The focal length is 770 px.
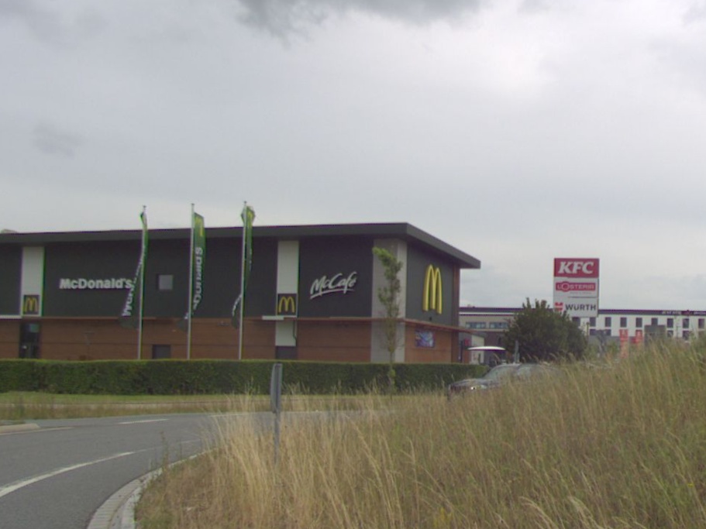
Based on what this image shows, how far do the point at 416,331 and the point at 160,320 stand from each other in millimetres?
16362

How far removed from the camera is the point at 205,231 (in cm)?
4739

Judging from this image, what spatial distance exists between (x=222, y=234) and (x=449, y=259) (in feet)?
47.7

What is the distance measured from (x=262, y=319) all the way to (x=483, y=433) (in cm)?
4029

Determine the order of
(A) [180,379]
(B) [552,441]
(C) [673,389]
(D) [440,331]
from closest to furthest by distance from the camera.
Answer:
(B) [552,441] → (C) [673,389] → (A) [180,379] → (D) [440,331]

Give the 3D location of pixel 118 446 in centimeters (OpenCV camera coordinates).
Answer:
(-422, 327, 1484)

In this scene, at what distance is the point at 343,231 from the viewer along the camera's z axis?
4529 centimetres

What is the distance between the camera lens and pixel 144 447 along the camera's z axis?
14.5 metres

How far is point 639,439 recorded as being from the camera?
666 cm

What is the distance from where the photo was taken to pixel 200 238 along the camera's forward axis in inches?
1851

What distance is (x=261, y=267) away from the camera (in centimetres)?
4927

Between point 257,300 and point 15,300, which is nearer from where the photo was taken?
point 257,300

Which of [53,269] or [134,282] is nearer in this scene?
[134,282]

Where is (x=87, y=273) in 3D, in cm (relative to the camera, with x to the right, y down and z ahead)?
(-1700, 66, 5423)

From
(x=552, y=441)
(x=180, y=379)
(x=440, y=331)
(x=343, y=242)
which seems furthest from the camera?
(x=440, y=331)

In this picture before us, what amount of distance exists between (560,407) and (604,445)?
50.5 inches

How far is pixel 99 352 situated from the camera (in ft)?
175

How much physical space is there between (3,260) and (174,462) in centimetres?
5010

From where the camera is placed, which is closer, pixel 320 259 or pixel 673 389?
pixel 673 389

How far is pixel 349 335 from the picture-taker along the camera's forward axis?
1822 inches

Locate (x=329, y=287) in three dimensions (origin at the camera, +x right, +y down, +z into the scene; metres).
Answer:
(-1.25, 1.37, 46.87)

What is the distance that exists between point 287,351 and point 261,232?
23.1ft

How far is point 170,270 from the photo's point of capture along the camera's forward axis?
170 ft
